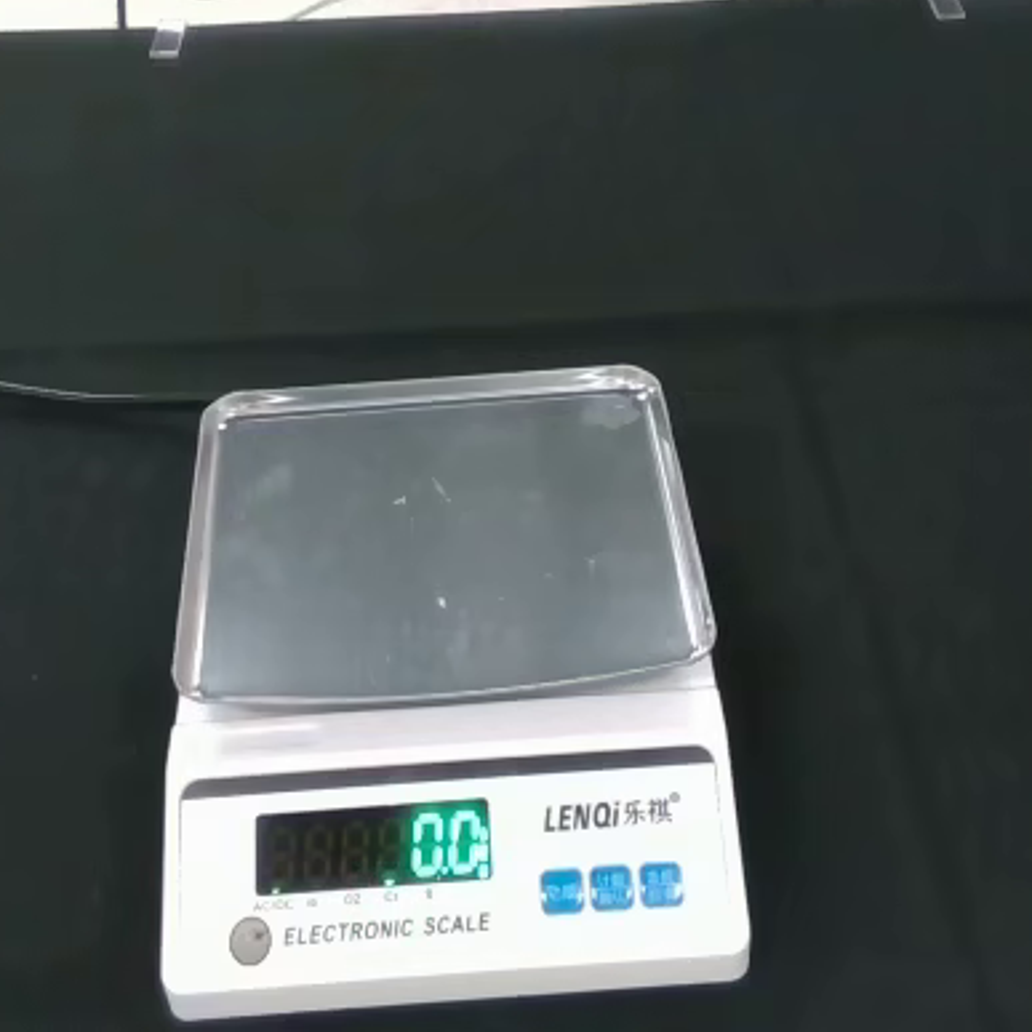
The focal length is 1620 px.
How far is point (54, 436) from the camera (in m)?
0.754
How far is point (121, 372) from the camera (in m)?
0.787
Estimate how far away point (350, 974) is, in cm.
52.5
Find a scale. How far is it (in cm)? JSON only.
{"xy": [449, 758], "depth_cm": 54.9}
